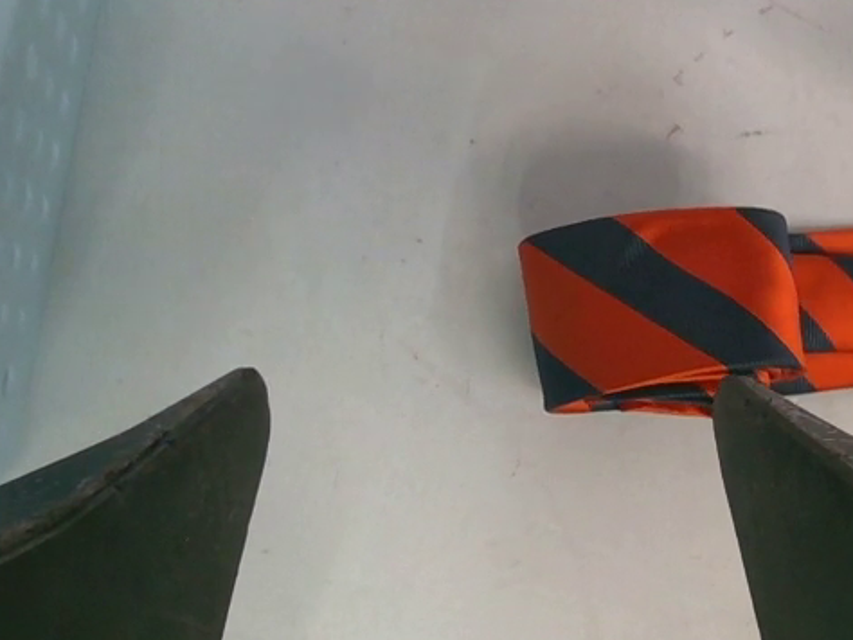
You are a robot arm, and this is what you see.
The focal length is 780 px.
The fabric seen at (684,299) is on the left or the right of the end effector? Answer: Right.
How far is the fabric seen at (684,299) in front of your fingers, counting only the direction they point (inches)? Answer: 2in.
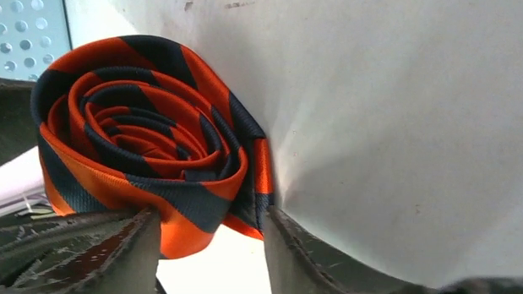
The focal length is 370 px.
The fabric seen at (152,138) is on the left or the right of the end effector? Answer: Left.
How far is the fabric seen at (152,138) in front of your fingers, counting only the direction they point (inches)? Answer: 1in.
